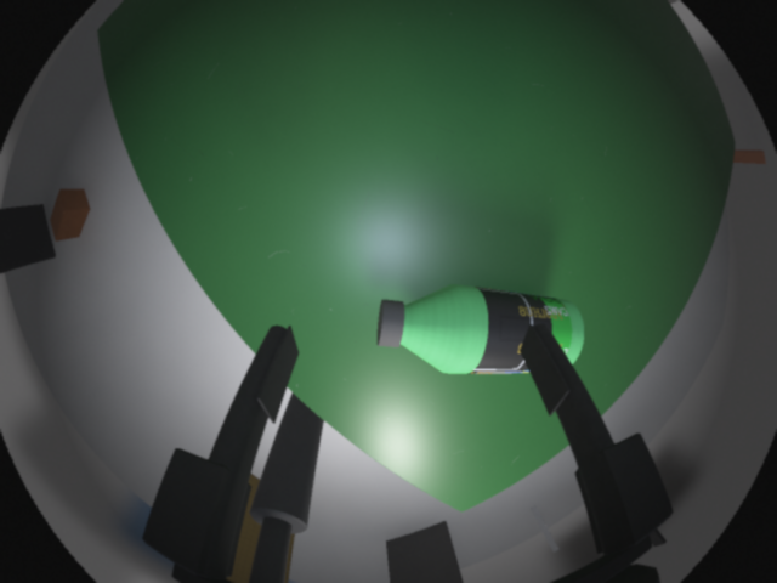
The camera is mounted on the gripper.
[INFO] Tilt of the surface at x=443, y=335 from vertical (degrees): 59
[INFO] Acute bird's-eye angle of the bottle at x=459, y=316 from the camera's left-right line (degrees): 8
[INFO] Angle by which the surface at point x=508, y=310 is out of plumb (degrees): 41
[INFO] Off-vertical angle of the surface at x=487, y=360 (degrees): 74
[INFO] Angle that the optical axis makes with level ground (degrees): 75
